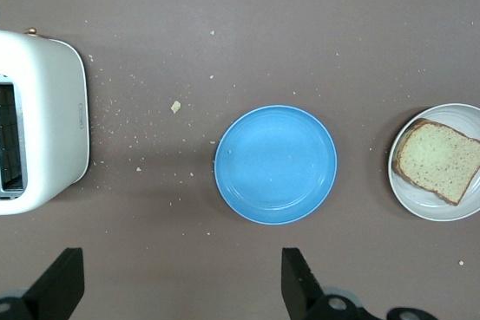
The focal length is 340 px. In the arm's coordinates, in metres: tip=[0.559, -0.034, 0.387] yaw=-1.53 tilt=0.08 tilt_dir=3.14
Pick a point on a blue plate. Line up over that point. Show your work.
Blue plate: pixel (275, 163)
Going straight down, the gripper lands at: (199, 126)
Error right in the picture ≈ 0.124 m
Error up in the picture ≈ -0.064 m
Picture right, in the arm's axes = (cos(yaw), sin(yaw)) = (cos(-1.53), sin(-1.53)) = (0.041, -0.999)
Picture up, in the arm's axes = (-sin(yaw), cos(yaw)) = (0.999, 0.041)
Move = error right × picture right + error up × picture up = 0.124 × (0.041, -0.999) + (-0.064) × (0.999, 0.041) = (-0.059, -0.127) m
Target = tip + move = (0.559, -0.034) + (-0.059, -0.127) = (0.500, -0.161) m
Length of the move = √((-0.059)² + (-0.127)²) = 0.140 m
Lined up before the move (within 0.02 m)? 0.140 ≥ 0.02, so no
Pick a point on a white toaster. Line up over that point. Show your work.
White toaster: pixel (47, 124)
Going straight down, the gripper lands at: (199, 126)
Error right in the picture ≈ -0.179 m
Error up in the picture ≈ 0.030 m
Picture right, in the arm's axes = (cos(yaw), sin(yaw)) = (cos(-1.53), sin(-1.53)) = (0.041, -0.999)
Picture up, in the arm's axes = (-sin(yaw), cos(yaw)) = (0.999, 0.041)
Move = error right × picture right + error up × picture up = -0.179 × (0.041, -0.999) + 0.030 × (0.999, 0.041) = (0.023, 0.180) m
Target = tip + move = (0.559, -0.034) + (0.023, 0.180) = (0.582, 0.146) m
Length of the move = √(0.023² + 0.180²) = 0.181 m
Lined up before the move (within 0.02 m)? 0.181 ≥ 0.02, so no
